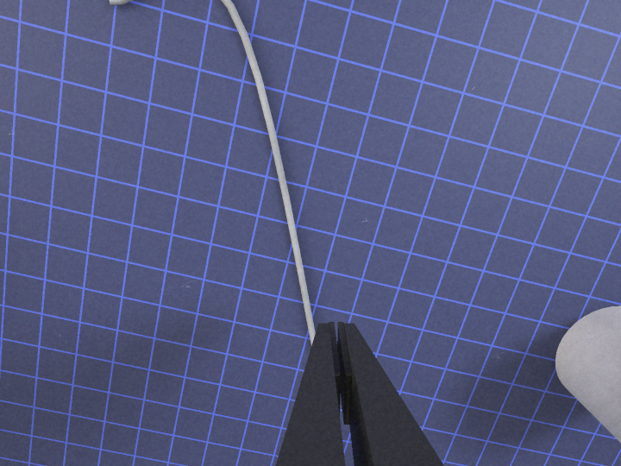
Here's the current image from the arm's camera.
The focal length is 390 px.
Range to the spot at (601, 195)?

17.4 cm.

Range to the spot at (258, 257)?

18.1 cm.

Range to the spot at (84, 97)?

16.2 cm.

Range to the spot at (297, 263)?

17.9 cm.

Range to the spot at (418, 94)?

16.3 cm.

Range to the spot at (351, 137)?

16.7 cm.

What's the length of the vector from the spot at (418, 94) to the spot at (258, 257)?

9.9 cm.

